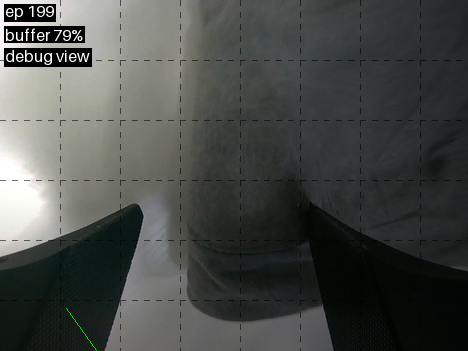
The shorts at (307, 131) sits six centimetres from the gripper's fingertips.
